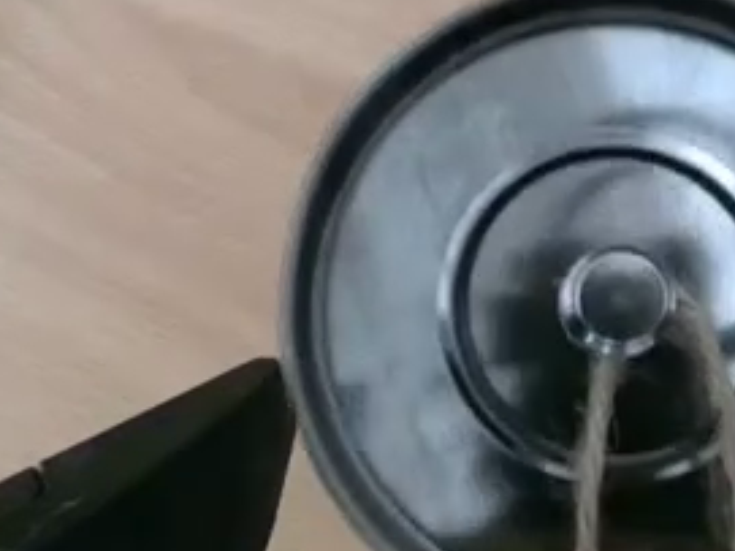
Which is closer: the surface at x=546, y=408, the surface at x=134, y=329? The surface at x=546, y=408
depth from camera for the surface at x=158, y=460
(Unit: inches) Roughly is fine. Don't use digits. Three inches
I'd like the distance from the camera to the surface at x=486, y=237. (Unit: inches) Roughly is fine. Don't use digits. Four inches
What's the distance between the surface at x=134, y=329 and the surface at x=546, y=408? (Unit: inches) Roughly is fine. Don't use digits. Five inches
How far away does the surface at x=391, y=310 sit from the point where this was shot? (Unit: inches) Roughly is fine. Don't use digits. Four inches
